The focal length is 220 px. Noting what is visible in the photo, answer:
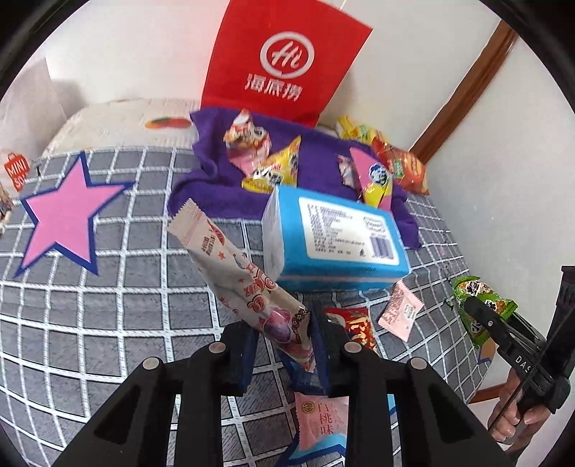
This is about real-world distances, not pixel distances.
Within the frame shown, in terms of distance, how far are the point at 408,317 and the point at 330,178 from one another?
0.790ft

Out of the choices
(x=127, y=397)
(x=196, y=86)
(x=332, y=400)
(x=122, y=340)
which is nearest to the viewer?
(x=127, y=397)

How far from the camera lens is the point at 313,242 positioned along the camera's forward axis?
0.18 m

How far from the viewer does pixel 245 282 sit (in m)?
0.09

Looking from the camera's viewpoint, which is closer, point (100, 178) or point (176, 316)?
point (176, 316)

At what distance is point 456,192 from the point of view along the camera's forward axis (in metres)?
0.53

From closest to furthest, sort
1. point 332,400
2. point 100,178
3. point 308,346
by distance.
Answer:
point 308,346
point 332,400
point 100,178

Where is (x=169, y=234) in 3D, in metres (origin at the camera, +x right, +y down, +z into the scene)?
(-0.112, -0.015, 0.196)

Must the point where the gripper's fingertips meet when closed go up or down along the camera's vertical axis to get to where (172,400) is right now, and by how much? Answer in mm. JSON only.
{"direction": "down", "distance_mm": 21}

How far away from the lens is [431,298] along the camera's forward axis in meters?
0.29

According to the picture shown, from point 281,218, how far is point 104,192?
20.7 centimetres

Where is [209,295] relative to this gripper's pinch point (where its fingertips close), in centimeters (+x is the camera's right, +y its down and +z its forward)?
(-6.4, 0.6, 5.2)

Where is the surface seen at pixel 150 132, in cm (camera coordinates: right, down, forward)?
(-20.7, -18.3, 26.3)

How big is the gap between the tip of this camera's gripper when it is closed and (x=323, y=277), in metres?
0.07

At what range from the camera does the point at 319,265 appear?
0.574 ft

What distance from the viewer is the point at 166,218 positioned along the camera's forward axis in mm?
203

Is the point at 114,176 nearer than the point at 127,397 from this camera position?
No

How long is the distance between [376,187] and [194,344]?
0.30 metres

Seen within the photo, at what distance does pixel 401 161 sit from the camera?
418mm

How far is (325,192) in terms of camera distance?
316mm

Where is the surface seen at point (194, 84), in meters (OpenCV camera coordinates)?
(-0.182, -0.338, 0.330)

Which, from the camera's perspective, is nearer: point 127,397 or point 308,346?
point 127,397

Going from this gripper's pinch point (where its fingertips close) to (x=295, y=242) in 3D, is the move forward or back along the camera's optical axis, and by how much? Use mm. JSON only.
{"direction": "forward", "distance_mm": 45}

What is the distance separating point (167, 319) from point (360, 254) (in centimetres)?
17.8

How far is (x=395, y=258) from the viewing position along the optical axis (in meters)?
0.21

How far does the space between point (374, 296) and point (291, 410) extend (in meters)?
0.16

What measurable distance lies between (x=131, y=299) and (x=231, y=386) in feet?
0.46
